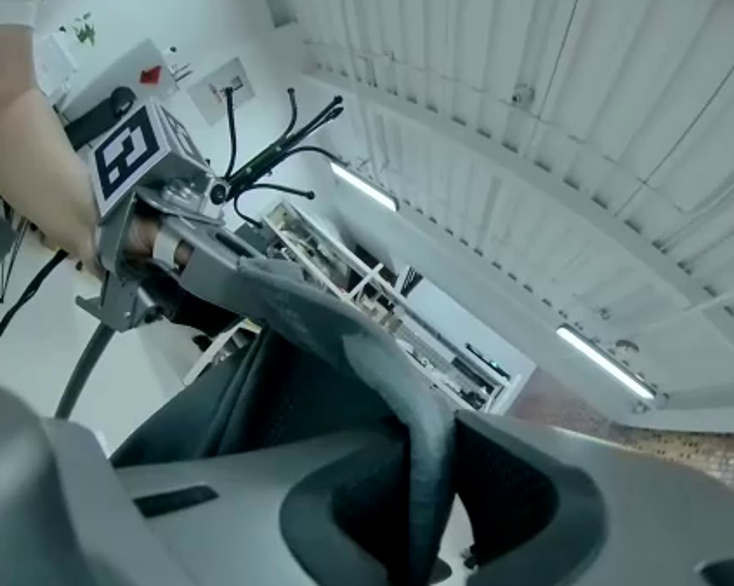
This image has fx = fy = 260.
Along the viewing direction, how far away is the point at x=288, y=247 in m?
3.45 m
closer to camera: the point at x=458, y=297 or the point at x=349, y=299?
the point at x=349, y=299
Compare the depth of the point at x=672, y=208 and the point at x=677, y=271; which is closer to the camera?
the point at x=672, y=208
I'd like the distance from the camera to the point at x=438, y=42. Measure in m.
1.26 m
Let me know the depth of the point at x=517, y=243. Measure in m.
2.18 m
